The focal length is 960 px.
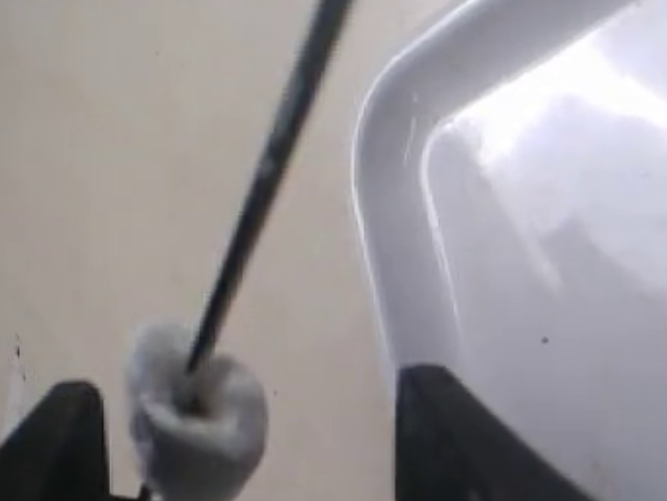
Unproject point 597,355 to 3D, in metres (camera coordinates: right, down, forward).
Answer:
(0.051, 0.020, 0.196)

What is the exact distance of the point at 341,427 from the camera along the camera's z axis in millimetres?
263

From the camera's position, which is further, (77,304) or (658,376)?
(77,304)

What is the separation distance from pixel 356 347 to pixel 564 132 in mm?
86

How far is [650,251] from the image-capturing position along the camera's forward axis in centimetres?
18.6

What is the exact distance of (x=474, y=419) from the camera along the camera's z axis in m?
0.104

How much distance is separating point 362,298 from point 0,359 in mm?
302

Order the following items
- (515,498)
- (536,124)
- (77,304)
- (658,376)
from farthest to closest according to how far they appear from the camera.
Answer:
(77,304) → (536,124) → (658,376) → (515,498)

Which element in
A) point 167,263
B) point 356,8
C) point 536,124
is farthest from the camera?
point 167,263

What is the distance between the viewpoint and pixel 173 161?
34.1cm

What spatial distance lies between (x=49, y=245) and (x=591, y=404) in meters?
0.303

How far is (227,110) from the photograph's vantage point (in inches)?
12.21

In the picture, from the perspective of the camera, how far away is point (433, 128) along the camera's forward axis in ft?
0.758

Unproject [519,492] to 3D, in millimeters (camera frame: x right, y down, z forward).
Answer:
(16, 21, 90)

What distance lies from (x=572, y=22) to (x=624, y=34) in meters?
0.013

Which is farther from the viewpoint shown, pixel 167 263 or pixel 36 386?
pixel 36 386

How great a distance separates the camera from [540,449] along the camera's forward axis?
208 mm

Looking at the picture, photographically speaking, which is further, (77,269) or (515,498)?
(77,269)

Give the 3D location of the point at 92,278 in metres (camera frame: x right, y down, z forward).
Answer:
(-0.101, 0.012, 0.398)

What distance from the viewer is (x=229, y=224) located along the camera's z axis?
309 mm

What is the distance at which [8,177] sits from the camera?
1.601ft

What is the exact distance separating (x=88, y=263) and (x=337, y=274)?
172mm
